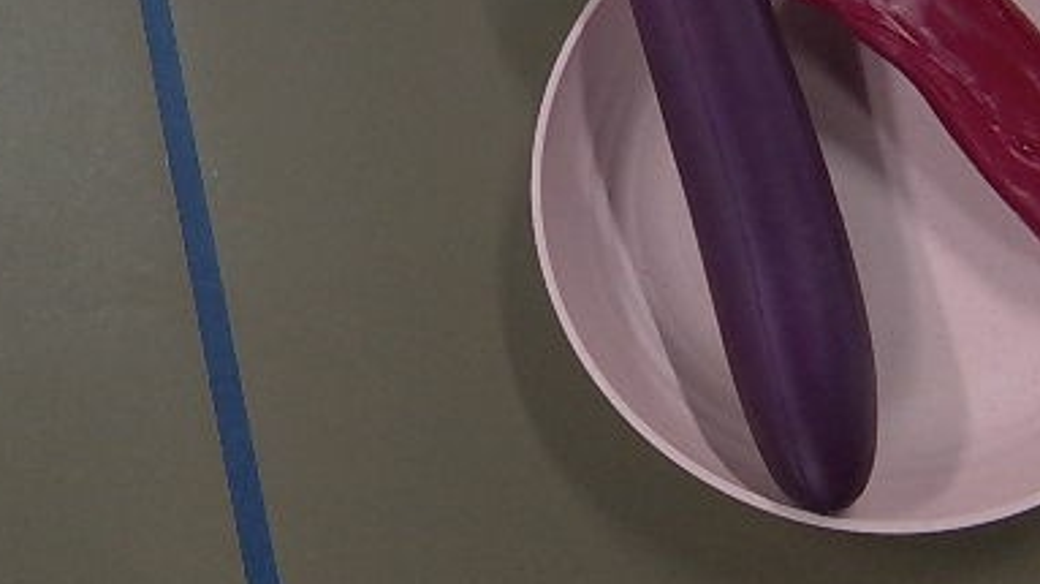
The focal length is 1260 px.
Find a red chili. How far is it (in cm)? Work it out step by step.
Pixel: (987, 71)
Endpoints: (922, 89), (1009, 0)
Span in the image = √((1009 − 922)² + (89 − 0)²) = 124 px
True span ≈ 3.4 cm
Distance = focal length × true span ÷ span in the image = 1260 × 3.4 ÷ 124 = 34.5 cm
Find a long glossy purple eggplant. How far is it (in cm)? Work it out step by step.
Pixel: (764, 213)
Endpoints: (655, 88), (782, 51)
Span in the image = √((782 − 655)² + (88 − 51)²) = 132 px
True span ≈ 3.7 cm
Distance = focal length × true span ÷ span in the image = 1260 × 3.7 ÷ 132 = 35.3 cm
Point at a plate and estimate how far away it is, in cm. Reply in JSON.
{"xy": [1025, 370], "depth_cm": 36.2}
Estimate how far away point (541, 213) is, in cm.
36.6
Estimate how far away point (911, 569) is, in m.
0.36
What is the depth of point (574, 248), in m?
0.37
